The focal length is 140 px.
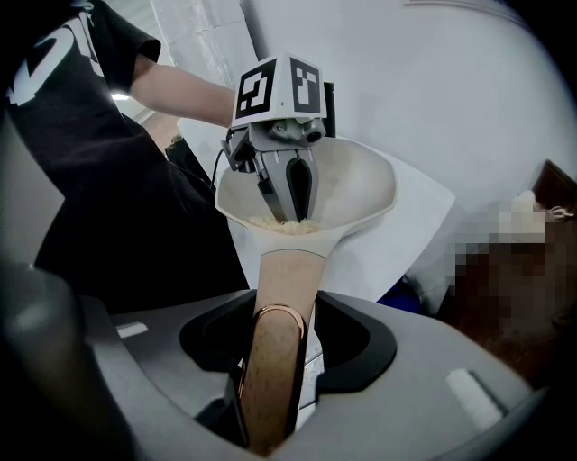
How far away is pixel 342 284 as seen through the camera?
0.548ft

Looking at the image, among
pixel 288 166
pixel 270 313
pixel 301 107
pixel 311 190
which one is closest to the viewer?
pixel 270 313

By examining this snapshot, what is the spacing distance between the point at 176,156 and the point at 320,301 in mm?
1742

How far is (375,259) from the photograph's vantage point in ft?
0.564

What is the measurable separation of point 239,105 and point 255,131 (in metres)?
0.035

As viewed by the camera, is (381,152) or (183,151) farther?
(183,151)

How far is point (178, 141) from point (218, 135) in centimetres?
102.5

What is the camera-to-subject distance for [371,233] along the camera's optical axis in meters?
0.194

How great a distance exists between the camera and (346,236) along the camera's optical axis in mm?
203

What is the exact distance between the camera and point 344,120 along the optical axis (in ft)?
1.186

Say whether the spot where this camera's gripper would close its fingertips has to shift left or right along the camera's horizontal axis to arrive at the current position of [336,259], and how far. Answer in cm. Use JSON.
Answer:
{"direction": "right", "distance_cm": 7.6}

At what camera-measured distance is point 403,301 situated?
0.430 m

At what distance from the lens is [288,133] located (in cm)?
12.2

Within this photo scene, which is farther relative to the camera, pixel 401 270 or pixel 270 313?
pixel 401 270

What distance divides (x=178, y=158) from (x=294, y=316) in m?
1.739

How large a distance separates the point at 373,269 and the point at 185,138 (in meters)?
0.847

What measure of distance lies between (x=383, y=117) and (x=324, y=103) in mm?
273

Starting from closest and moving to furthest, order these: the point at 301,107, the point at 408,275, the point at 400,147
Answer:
1. the point at 301,107
2. the point at 400,147
3. the point at 408,275

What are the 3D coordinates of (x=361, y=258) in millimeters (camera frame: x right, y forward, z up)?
(103, 178, -45)

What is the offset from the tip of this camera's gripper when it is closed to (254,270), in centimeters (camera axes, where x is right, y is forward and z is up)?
(-4.5, 9.2, -1.3)

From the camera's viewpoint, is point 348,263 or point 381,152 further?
point 381,152

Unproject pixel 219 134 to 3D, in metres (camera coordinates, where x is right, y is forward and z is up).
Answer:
(-0.334, 0.539, 0.447)

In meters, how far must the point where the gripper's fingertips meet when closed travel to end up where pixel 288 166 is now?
0.128

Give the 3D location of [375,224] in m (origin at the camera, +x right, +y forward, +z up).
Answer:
(0.141, 0.201, 0.005)

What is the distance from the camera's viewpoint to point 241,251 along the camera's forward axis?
0.221 meters

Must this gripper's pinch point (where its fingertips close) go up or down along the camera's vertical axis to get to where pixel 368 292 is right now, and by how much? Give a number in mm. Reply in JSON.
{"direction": "down", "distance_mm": 31}

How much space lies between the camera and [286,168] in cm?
14.3
